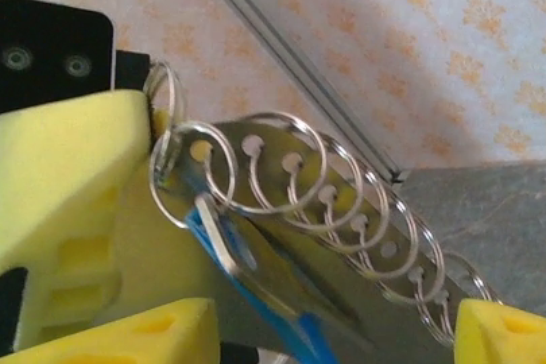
(1) How far ahead, along the approach direction, is the blue-headed key at (285, 312) from the gripper fingers? Roughly is fine.
Solution: 1 cm.
